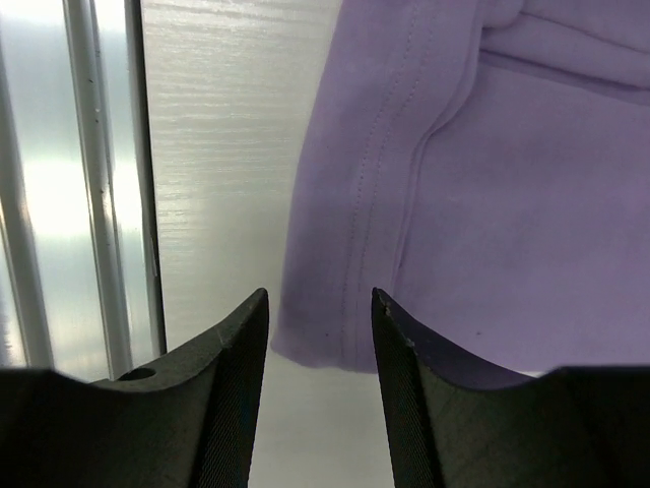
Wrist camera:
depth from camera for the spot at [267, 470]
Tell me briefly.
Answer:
7.6 inches from the camera.
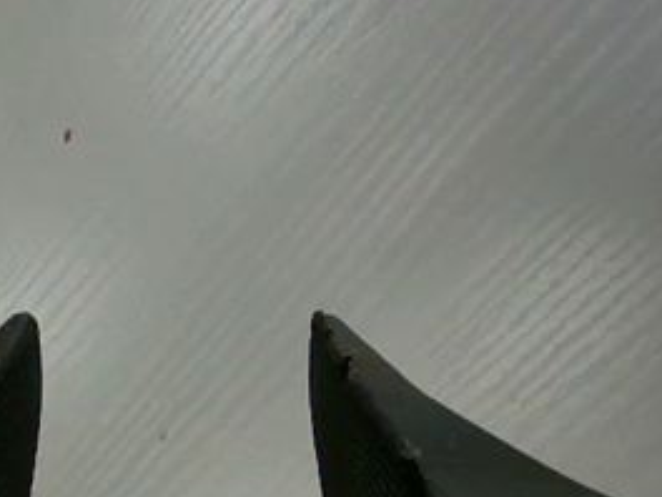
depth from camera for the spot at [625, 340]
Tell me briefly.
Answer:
8.0 inches from the camera.
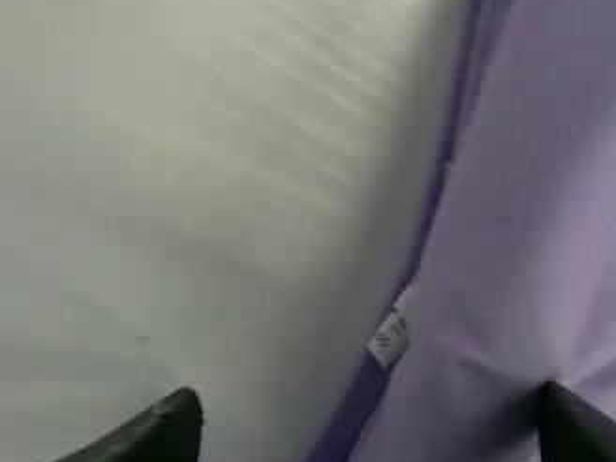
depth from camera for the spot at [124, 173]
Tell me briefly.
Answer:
5.5 inches from the camera.
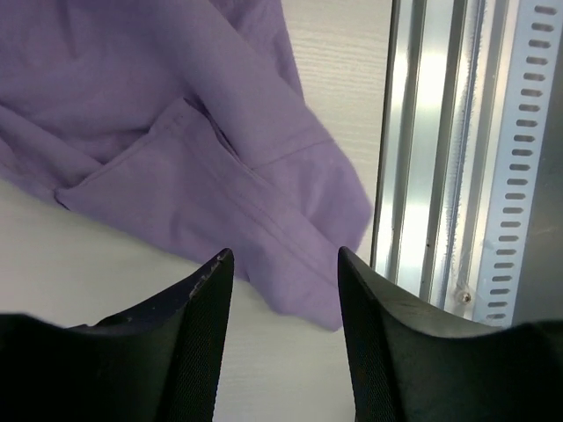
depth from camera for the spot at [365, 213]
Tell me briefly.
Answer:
9.6 inches from the camera.
